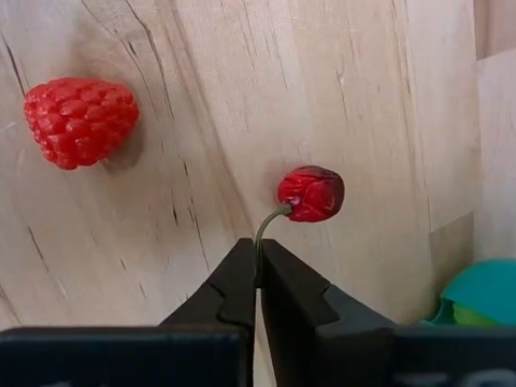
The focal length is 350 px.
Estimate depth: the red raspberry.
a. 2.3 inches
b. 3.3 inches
b
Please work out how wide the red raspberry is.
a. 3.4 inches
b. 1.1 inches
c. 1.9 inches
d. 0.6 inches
b
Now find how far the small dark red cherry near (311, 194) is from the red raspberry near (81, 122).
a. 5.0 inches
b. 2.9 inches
b
